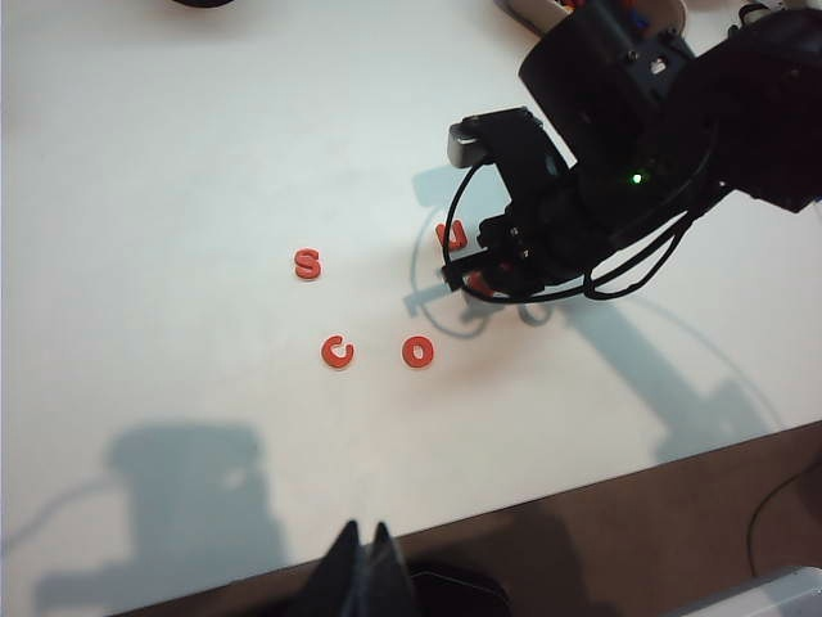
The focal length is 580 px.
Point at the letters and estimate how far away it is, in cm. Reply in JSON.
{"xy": [337, 351], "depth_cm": 44.3}
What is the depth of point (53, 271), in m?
0.42
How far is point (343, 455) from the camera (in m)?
0.42
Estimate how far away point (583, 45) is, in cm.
28.1
